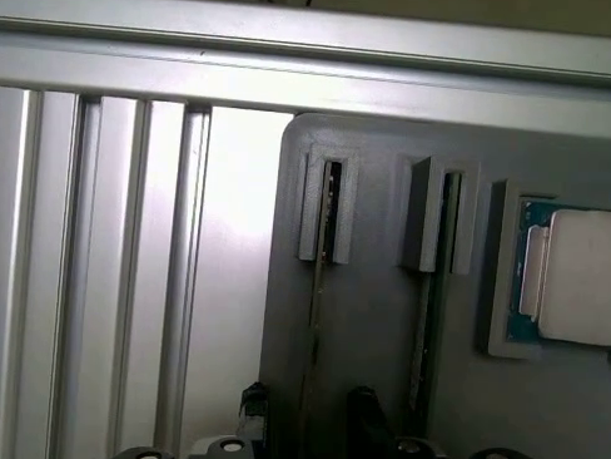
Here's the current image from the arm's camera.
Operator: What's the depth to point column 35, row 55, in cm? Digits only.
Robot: 17.9
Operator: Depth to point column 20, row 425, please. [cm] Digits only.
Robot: 17.6
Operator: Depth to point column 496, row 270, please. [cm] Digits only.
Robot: 16.3
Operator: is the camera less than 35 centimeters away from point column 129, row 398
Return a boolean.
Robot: true
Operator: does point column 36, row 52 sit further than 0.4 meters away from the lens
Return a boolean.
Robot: false
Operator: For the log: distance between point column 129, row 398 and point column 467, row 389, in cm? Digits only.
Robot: 12.2
